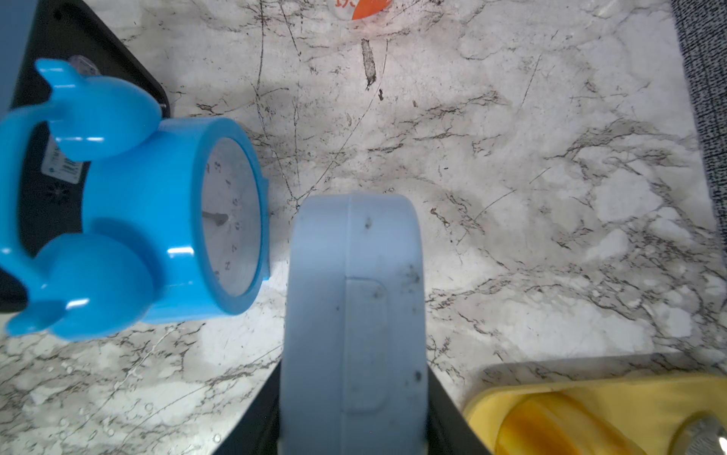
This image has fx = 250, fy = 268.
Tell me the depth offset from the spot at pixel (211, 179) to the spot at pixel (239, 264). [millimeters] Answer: 28
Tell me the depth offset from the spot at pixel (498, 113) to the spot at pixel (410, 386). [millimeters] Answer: -159
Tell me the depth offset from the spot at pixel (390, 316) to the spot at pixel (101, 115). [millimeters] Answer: 24
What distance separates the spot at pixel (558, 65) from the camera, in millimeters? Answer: 234
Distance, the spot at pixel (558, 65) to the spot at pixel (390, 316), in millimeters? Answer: 290
